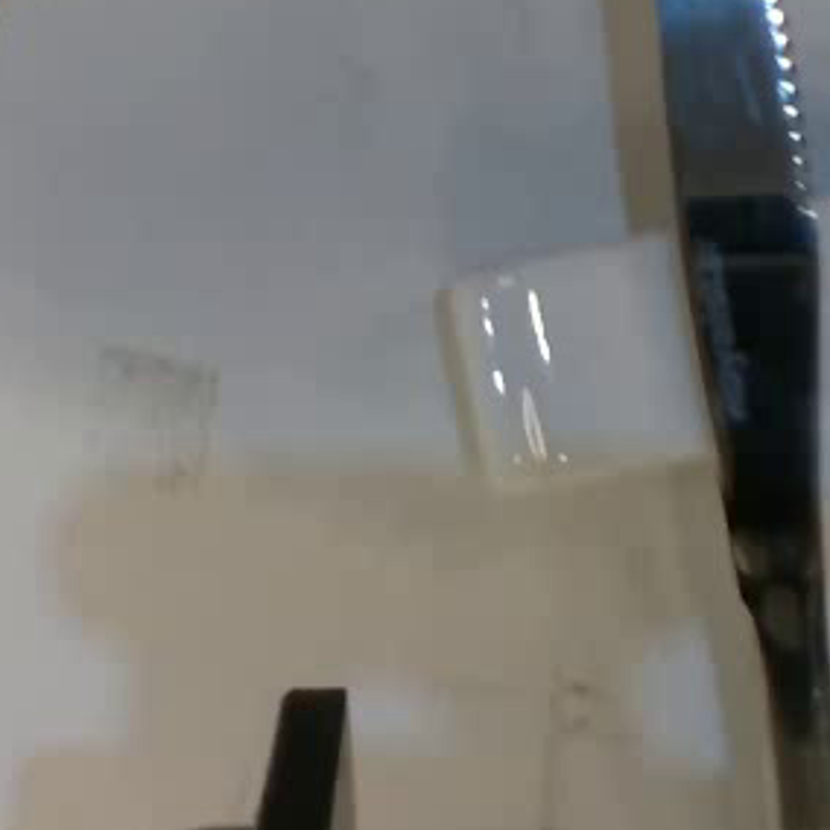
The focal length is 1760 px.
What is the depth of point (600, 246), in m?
0.237
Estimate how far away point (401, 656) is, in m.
0.257
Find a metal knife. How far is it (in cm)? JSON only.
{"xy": [755, 282], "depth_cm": 22.9}
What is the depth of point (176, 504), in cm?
26.4
